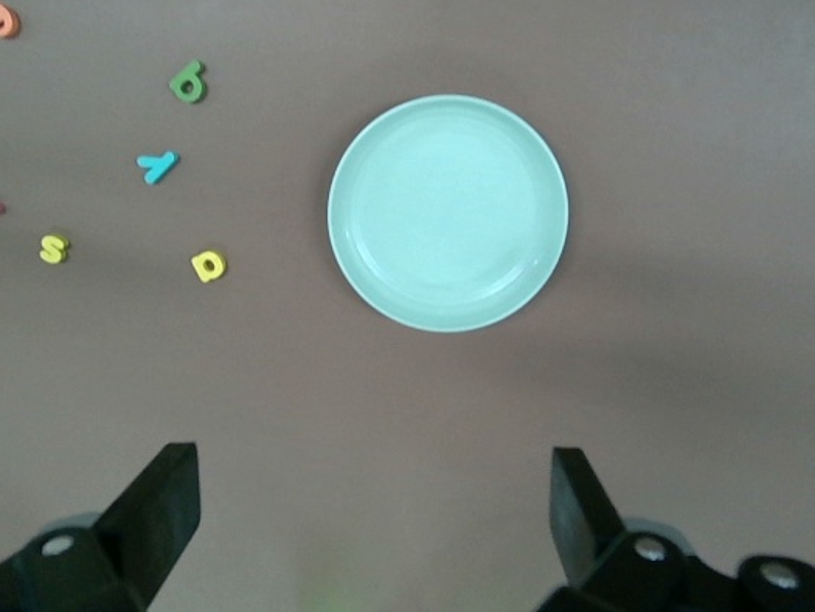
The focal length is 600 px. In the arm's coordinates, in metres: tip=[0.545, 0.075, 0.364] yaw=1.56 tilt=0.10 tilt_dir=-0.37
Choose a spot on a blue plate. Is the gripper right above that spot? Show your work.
Blue plate: at (449, 207)
Going straight down, the gripper lands at: (418, 221)
Offset right in the image ≈ 0.027 m
Offset up in the image ≈ 0.012 m
Image right, in the arm's axes = (cos(yaw), sin(yaw)) = (cos(1.56), sin(1.56)) = (0.011, 1.000)
Image up, in the arm's axes = (-sin(yaw), cos(yaw)) = (-1.000, 0.011)
Move = offset right · image right + offset up · image up = 0.027 · (0.011, 1.000) + 0.012 · (-1.000, 0.011) = (-0.012, 0.027) m
New position = tip + move = (0.545, 0.075) + (-0.012, 0.027) = (0.533, 0.102) m
Distance to move = √((-0.012)² + 0.027²) = 0.030 m
Lined up (within 0.02 m)? 0.030 ≥ 0.02, so no
